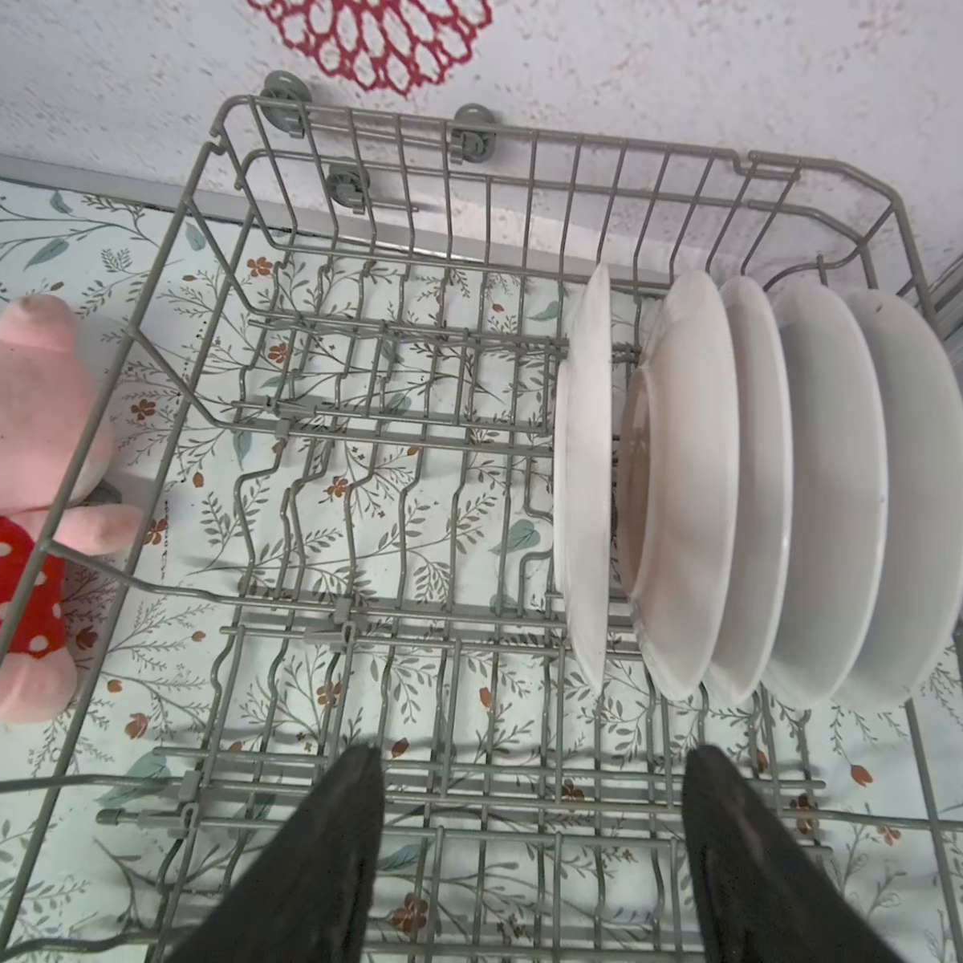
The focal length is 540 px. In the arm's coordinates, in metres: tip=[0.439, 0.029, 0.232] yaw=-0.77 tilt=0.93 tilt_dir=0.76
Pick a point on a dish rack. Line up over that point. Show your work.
Dish rack: pixel (429, 209)
Going straight down, the gripper lands at: (502, 763)
Offset right in the picture ≈ -0.064 m
Offset up in the picture ≈ 0.356 m
Picture right, in the arm's axes = (cos(yaw), sin(yaw)) = (cos(-0.77), sin(-0.77)) = (0.718, -0.696)
Picture up, in the arm's axes = (-sin(yaw), cos(yaw)) = (0.696, 0.718)
Move = offset right * picture right + offset up * picture up = -0.064 * (0.718, -0.696) + 0.356 * (0.696, 0.718) = (0.202, 0.300) m
Goal = tip + move = (0.439, 0.029) + (0.202, 0.300) = (0.641, 0.329) m
Distance to move = sqrt(0.202^2 + 0.300^2) = 0.362 m
Already lined up (within 0.02 m)? 0.362 >= 0.02, so no
